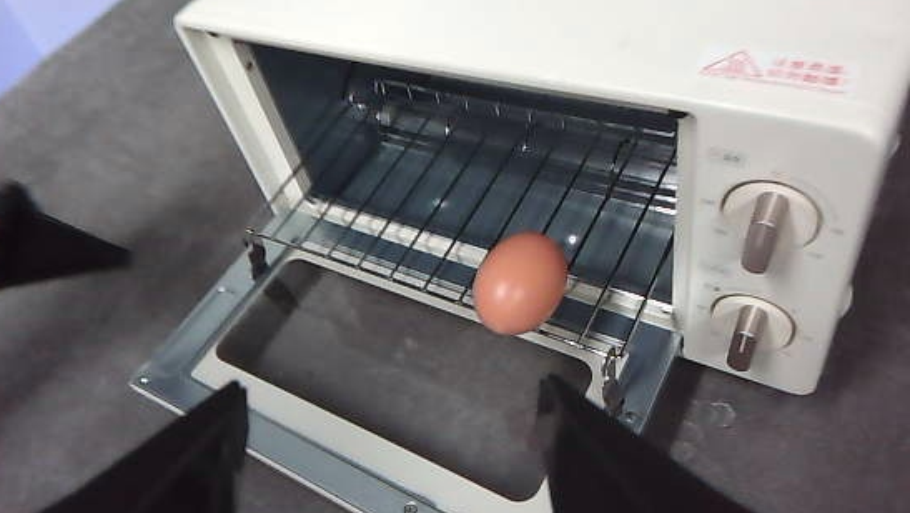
> Which way should the end effector shift to line up with the egg, left or right?
right
> teleop check: sideways distance from claw to the rack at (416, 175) in centimetres?
1.9 right
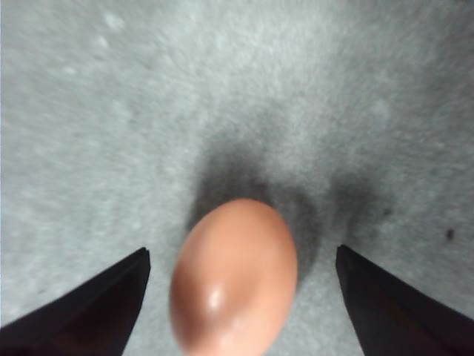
> teleop check: sideways distance from claw to the egg in centimetres?
0.4 left
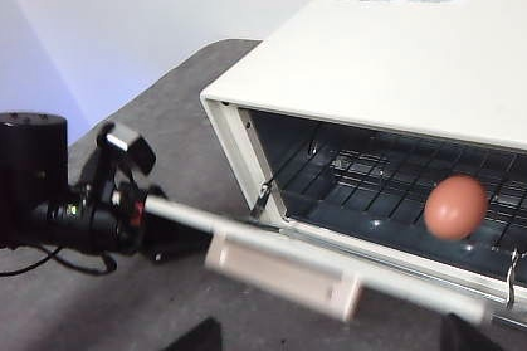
> teleop check: sideways distance from claw to the egg in centimetres?
9.7 right
